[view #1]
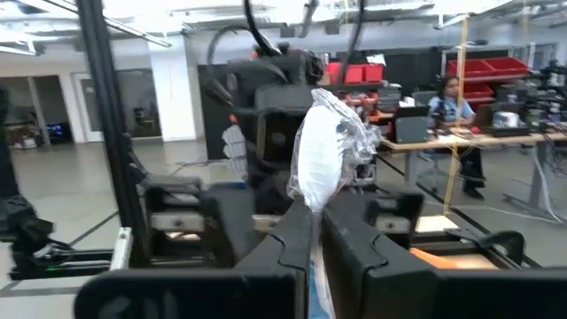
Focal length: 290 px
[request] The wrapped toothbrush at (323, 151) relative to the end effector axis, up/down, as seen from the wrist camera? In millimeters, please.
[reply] up by 21
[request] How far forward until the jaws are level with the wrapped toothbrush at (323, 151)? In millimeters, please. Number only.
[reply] 6
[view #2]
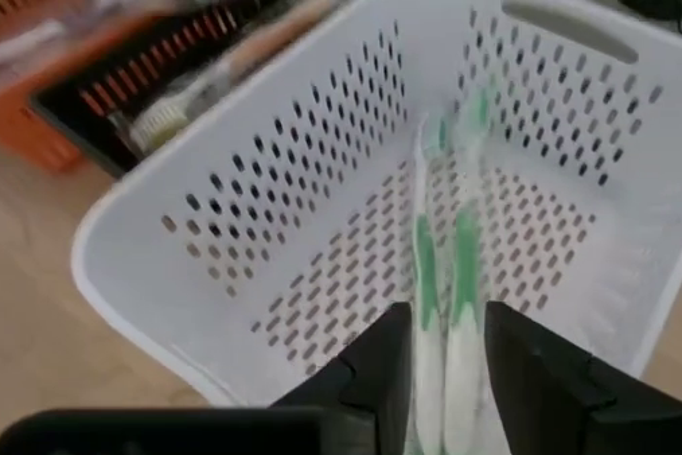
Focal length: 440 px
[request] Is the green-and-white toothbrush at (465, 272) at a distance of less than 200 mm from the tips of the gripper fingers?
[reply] yes
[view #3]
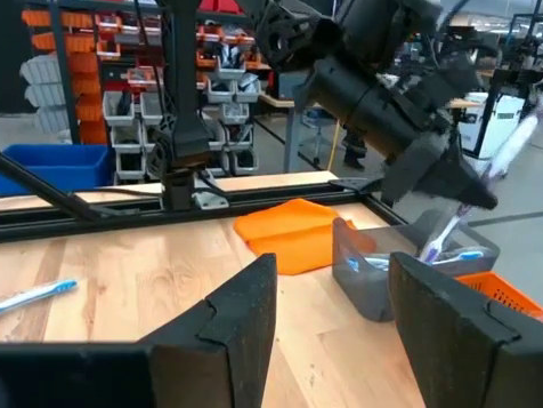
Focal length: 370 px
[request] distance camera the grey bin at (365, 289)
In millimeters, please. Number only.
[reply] 453
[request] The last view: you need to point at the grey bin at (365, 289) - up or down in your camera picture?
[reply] down
